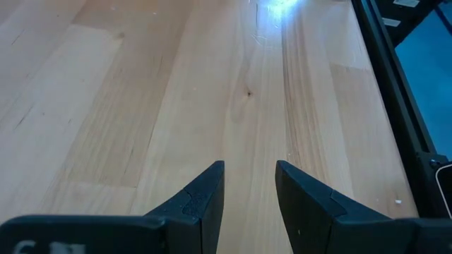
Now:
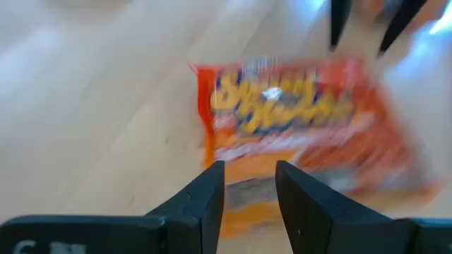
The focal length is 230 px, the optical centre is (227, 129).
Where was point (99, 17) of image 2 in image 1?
out of view
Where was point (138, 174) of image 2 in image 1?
out of view
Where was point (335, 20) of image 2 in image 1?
moved
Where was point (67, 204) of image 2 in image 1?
out of view
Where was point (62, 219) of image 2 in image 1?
on the gripper
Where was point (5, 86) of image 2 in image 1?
out of view
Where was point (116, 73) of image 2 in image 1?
out of view
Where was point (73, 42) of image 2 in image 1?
out of view
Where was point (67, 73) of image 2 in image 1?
out of view
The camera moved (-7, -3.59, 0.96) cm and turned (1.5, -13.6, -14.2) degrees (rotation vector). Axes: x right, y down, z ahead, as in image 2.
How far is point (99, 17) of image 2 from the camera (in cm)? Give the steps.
Match in image 1: out of view, so can't triangulate
Depth by eye ≈ 22.3 cm
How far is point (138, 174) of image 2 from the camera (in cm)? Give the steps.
Match in image 1: out of view, so can't triangulate
Depth by eye ≈ 14.9 cm
